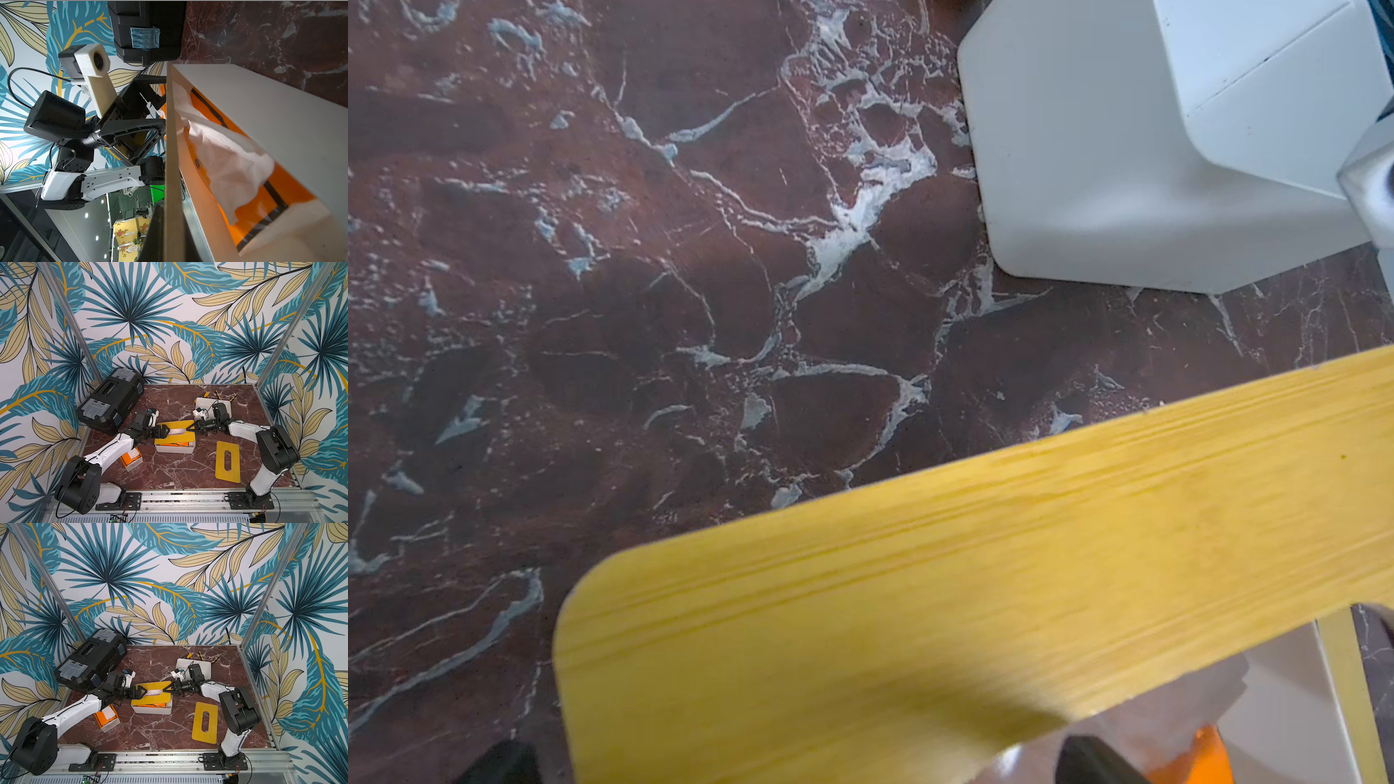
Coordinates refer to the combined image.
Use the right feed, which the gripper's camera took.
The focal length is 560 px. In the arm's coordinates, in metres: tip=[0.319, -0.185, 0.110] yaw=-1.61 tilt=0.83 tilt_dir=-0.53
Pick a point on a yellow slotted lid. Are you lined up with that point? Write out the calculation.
Yellow slotted lid: pixel (995, 570)
Spot straight below the gripper: (796, 761)
Offset right in the picture ~ 0.027 m
Offset up in the picture ~ 0.029 m
Picture right, in the arm's axes = (cos(yaw), sin(yaw)) = (cos(-1.61), sin(-1.61)) = (-0.039, -0.999)
Picture up, in the arm's axes = (-sin(yaw), cos(yaw)) = (0.999, -0.039)
Move = offset right * picture right + offset up * picture up = 0.027 * (-0.039, -0.999) + 0.029 * (0.999, -0.039) = (0.028, -0.028) m
New position = tip + move = (0.319, -0.185) + (0.028, -0.028) = (0.347, -0.213) m
Length of the move = sqrt(0.028**2 + (-0.028)**2) = 0.040 m
Lined up (within 0.02 m)? 0.040 >= 0.02, so no
